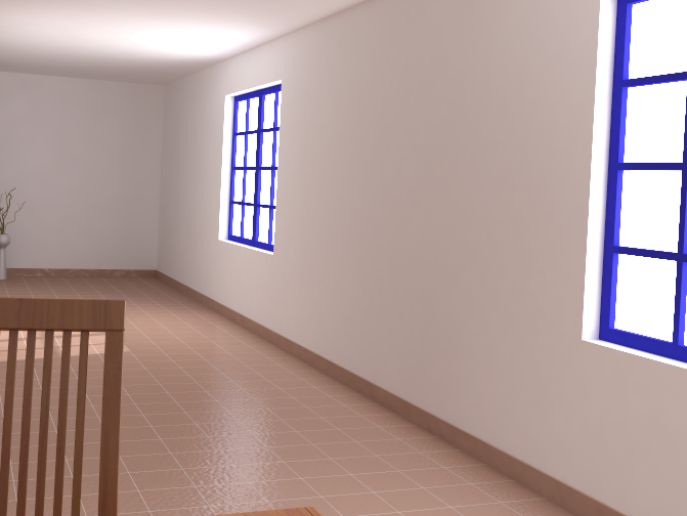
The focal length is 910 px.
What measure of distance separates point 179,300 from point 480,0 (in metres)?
5.97

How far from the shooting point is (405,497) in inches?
153

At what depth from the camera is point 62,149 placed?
11192 millimetres

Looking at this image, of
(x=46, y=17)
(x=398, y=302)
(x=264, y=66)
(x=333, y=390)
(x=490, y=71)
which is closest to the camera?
(x=490, y=71)

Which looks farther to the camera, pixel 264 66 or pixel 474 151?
pixel 264 66

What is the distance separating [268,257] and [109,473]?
594 cm

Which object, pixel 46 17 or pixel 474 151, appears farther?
pixel 46 17

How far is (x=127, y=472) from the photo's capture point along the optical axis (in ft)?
13.1

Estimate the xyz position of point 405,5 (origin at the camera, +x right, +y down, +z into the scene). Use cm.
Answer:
(37, -148, 528)

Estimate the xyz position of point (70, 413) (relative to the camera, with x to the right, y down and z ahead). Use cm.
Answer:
(-147, 83, 491)

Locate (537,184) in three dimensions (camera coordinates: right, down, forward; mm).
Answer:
(864, -328, 4068)

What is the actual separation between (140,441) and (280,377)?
5.74 feet

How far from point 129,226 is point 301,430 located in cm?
735

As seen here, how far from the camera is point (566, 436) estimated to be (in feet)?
12.7

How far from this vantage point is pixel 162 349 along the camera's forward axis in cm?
686

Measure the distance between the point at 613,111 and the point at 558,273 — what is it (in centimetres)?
72

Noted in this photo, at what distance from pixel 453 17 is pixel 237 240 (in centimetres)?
443

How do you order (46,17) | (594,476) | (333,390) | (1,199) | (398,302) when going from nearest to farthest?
(594,476) < (398,302) < (333,390) < (46,17) < (1,199)

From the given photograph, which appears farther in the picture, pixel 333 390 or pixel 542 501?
pixel 333 390

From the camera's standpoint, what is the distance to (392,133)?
5.42m

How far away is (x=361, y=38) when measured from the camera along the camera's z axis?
231 inches

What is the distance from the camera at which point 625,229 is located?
12.5ft

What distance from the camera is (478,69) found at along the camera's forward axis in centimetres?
453
